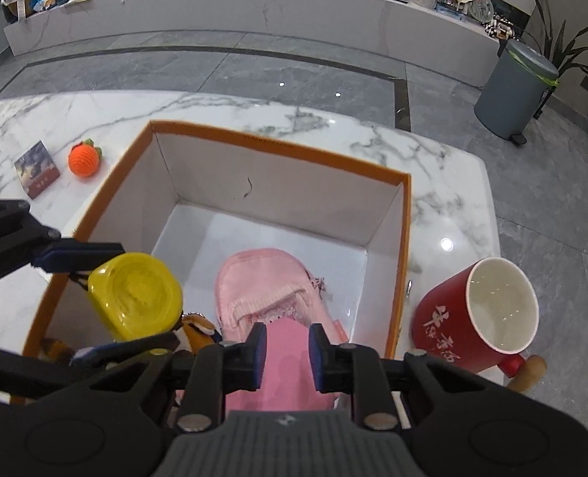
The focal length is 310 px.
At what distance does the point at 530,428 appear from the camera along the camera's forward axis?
0.142 feet

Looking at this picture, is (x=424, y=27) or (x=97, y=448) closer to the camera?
(x=97, y=448)

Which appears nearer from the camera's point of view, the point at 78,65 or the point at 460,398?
the point at 460,398

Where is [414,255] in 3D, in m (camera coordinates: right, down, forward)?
(0.126, 0.017, 0.318)

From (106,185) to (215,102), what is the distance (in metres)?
0.268

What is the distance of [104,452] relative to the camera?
0.040m

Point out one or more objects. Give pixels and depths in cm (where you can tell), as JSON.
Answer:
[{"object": "pink pouch", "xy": [266, 283], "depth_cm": 25.3}, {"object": "small dark card box", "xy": [37, 175], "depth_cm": 31.2}, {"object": "red cup", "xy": [474, 315]}, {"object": "flat pink wallet", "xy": [289, 372], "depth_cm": 19.7}, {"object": "orange knitted fruit", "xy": [83, 160], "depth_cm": 31.7}, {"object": "orange-rimmed box", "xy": [281, 145], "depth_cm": 22.9}]

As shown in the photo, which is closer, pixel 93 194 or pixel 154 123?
pixel 154 123

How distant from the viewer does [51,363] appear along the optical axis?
0.088 m

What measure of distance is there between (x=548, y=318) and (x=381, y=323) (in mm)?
882

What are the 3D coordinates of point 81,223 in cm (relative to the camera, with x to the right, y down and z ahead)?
(-14.4, -1.2, 18.2)

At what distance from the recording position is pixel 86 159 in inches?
12.58

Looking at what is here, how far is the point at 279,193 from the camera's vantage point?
0.276 m

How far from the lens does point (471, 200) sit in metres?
0.367

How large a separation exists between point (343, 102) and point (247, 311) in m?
1.010

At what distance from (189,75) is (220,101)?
2.912 ft

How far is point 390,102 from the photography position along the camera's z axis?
1.089 meters

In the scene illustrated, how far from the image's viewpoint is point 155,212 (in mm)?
282
